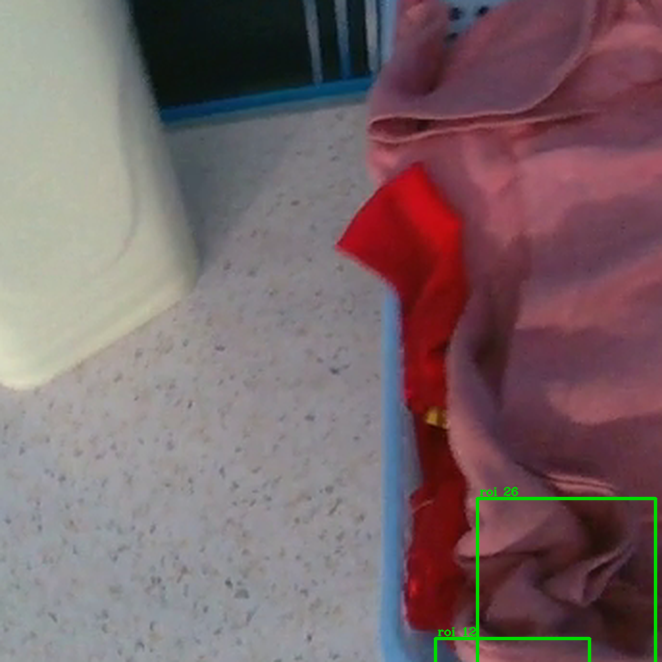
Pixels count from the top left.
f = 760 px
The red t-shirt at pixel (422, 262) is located 19.2 cm from the end effector's fingertips.
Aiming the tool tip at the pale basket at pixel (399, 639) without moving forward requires 1.5 cm right and 10.6 cm down.
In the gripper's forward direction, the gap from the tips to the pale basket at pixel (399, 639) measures 7.7 cm.
